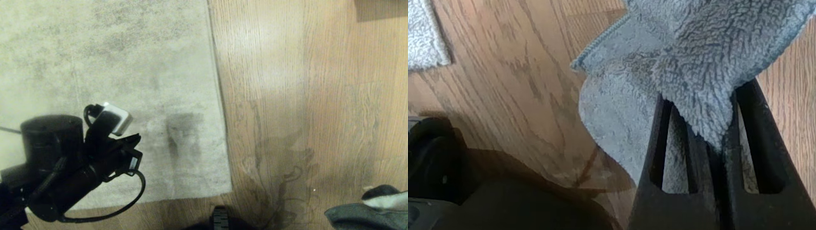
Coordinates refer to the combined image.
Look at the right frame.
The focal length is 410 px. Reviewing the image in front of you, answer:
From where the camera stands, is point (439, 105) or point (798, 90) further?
point (439, 105)

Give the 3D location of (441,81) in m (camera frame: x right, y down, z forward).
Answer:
(-0.207, -0.044, 0.527)

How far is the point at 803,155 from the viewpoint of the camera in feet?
1.675

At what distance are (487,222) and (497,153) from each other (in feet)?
0.559

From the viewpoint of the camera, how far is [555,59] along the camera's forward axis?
48.7 cm

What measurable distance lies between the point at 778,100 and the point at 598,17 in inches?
9.36

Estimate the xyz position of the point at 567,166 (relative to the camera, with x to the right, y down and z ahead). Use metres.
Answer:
(-0.060, 0.066, 0.569)

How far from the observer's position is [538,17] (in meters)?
0.463

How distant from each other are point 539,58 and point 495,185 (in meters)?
0.164

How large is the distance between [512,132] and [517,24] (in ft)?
0.492

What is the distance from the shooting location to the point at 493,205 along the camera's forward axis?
47.2 cm

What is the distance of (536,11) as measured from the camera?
0.460 metres

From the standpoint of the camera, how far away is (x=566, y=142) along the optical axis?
549 millimetres

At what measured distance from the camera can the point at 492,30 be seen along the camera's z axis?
1.576 feet

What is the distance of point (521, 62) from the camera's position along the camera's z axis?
19.57 inches

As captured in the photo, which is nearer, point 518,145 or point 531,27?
point 531,27

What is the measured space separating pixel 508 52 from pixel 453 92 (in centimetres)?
9.7

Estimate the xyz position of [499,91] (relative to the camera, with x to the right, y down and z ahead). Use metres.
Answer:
(-0.137, -0.031, 0.522)

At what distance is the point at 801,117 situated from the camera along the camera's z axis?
48.2 centimetres
